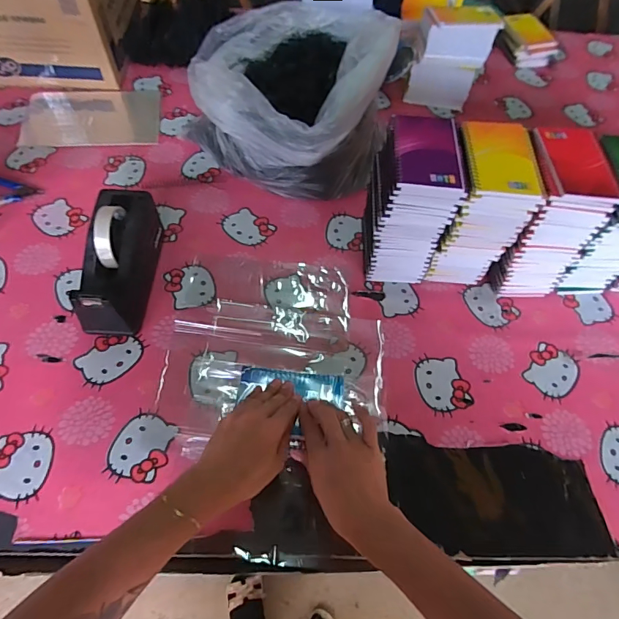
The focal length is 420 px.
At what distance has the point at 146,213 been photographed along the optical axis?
622 mm

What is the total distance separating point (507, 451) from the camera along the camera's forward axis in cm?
55.6

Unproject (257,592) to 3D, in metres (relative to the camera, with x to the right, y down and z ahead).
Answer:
(-0.147, 0.803, 1.189)

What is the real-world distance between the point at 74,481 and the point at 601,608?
152.8 centimetres

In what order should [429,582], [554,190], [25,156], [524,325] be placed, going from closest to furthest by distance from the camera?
1. [429,582]
2. [554,190]
3. [524,325]
4. [25,156]

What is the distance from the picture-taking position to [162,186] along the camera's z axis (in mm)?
767

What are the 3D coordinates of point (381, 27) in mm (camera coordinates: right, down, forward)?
(118, -460, 683)

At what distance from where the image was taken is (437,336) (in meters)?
0.638

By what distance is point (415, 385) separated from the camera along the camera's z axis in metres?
0.598

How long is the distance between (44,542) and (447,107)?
3.440 feet

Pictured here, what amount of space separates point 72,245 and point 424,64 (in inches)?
30.66

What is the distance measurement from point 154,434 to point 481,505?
0.427m

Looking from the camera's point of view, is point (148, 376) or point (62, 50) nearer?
point (148, 376)

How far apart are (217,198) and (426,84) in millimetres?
530

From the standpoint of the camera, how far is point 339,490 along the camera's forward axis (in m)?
0.424

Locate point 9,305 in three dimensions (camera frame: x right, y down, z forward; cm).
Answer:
(-45.0, -0.6, 62.7)

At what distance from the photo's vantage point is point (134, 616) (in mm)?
1161

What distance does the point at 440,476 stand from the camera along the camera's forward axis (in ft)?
1.770

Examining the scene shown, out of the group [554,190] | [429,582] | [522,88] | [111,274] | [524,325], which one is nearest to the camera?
[429,582]

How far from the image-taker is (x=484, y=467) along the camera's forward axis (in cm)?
54.8

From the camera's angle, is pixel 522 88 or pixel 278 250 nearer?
pixel 278 250

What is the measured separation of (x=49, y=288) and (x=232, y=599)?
1009mm

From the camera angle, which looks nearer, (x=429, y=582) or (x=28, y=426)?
(x=429, y=582)
